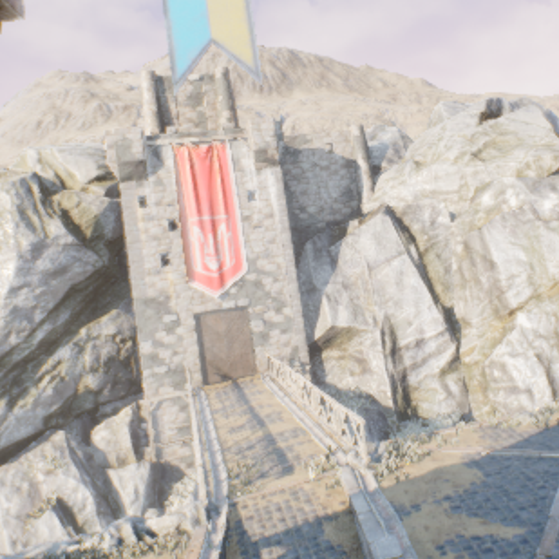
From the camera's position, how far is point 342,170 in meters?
38.4

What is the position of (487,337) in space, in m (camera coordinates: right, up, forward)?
(11.39, -3.02, 30.82)

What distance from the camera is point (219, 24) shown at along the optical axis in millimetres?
1833

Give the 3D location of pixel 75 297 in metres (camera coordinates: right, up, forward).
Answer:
(-10.89, -0.66, 34.17)

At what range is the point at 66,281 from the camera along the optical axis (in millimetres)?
33499

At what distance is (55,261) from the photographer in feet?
109

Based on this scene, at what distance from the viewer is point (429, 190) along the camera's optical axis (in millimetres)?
36080

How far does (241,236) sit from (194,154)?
5388 millimetres

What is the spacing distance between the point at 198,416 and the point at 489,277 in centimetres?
1664

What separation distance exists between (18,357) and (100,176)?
11.2 meters

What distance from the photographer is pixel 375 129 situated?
137ft

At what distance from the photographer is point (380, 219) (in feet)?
119

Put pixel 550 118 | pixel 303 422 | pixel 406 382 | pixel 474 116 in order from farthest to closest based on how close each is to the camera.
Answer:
pixel 550 118, pixel 474 116, pixel 406 382, pixel 303 422

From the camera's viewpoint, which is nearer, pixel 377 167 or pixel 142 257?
pixel 142 257

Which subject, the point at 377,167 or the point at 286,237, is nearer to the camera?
the point at 286,237

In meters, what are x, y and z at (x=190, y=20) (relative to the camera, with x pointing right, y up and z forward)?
(-0.28, 0.84, 1.83)

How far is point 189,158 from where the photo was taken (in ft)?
110

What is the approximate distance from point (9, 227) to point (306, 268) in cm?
1656

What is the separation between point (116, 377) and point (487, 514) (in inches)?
1013

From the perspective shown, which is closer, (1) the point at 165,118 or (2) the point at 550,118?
(1) the point at 165,118

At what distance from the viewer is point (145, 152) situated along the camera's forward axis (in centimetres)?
3329

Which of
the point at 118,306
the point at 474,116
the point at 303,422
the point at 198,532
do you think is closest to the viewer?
the point at 198,532

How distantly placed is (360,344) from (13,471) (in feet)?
60.5
